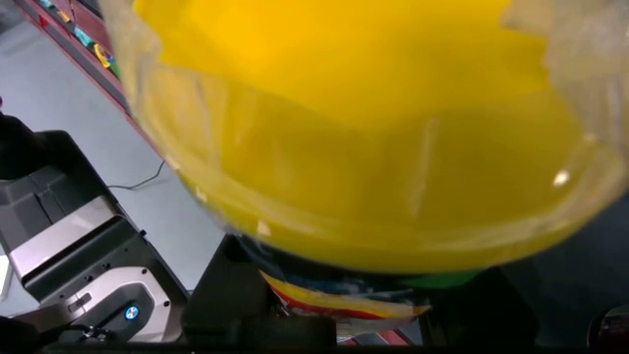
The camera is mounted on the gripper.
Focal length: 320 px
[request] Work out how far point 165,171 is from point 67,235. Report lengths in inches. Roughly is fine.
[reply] Estimated: 39 in.
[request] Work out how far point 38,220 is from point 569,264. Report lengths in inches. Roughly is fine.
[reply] Estimated: 24 in.
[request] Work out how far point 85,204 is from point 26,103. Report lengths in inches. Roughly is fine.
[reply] Estimated: 62 in.
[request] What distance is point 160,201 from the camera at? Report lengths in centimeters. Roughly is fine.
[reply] I'd say 134 cm.
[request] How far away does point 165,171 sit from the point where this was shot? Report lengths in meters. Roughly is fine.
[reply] Roughly 1.39 m from the viewpoint.
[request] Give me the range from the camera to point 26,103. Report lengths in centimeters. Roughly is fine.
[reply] The depth is 157 cm.
